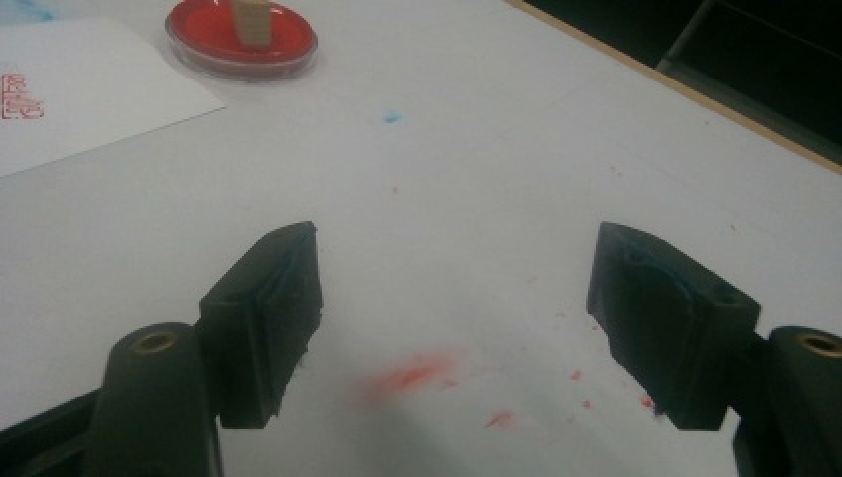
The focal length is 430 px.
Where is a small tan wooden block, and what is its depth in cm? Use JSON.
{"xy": [255, 34], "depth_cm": 21.7}
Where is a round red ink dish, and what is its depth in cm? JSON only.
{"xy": [209, 48], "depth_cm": 21.9}
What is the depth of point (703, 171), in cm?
30.0
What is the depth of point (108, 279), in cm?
14.0
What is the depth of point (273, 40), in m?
0.241
